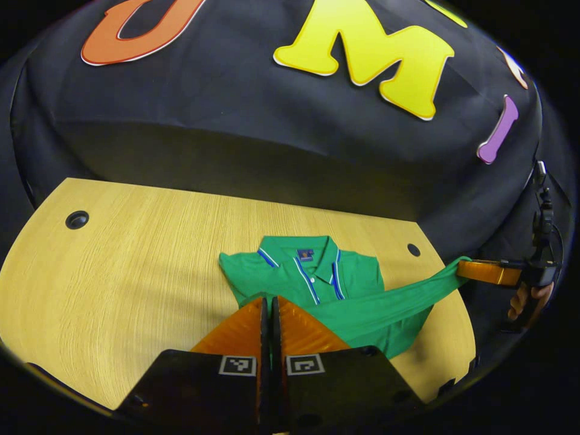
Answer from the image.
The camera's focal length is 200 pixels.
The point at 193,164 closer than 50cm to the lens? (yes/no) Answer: yes
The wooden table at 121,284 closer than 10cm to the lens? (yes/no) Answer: no
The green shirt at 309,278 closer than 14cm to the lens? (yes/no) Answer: no
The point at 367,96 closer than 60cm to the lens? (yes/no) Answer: yes
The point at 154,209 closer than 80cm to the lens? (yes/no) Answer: yes
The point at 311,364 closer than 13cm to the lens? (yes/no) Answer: yes
